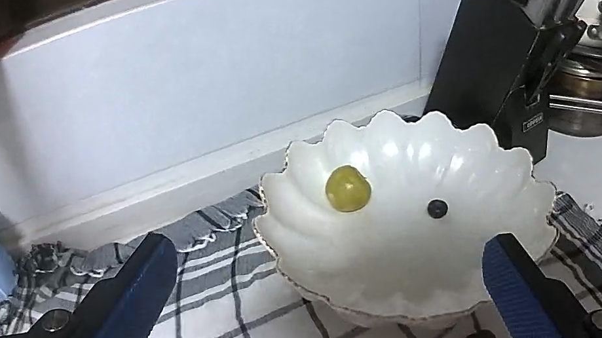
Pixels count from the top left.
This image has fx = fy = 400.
[request] Scanning the image column by column from left to right, which do you reach first, the black knife block at [504, 61] or the green fruit at [347, 190]?
[reply] The green fruit.
[request] Would the black knife block at [504, 61] have to move rightward in the picture to reach its centre?
[reply] No.
